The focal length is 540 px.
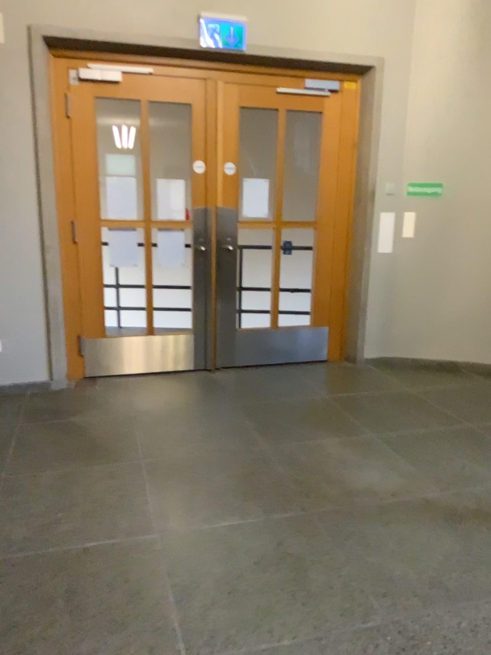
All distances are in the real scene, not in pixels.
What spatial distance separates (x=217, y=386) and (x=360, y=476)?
1.59 m

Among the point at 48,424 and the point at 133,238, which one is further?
the point at 133,238

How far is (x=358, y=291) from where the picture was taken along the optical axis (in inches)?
178

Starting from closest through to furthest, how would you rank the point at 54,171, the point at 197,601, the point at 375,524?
1. the point at 197,601
2. the point at 375,524
3. the point at 54,171

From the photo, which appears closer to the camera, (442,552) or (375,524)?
(442,552)

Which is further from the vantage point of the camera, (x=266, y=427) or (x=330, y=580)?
(x=266, y=427)

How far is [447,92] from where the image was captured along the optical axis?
4.25 metres

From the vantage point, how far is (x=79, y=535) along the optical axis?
226cm

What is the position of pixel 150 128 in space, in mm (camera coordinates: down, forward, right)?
(-1419, 3988, -691)

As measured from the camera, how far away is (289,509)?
8.13 ft

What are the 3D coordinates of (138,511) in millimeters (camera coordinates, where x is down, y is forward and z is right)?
(861, 2430, -479)

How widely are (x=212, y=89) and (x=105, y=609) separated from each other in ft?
11.5

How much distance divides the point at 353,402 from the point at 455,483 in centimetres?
119

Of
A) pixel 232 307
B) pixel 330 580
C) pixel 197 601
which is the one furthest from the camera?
pixel 232 307

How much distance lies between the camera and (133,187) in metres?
4.06

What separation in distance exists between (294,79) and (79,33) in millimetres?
1582

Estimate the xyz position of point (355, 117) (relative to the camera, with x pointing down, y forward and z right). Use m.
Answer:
(-1.61, 4.28, 0.88)

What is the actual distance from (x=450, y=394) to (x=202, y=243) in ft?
7.26

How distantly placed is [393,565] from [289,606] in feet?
1.58

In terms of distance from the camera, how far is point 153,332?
4336 millimetres

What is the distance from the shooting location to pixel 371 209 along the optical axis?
4387mm

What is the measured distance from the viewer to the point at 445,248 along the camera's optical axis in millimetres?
4492

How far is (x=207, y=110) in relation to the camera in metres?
4.06
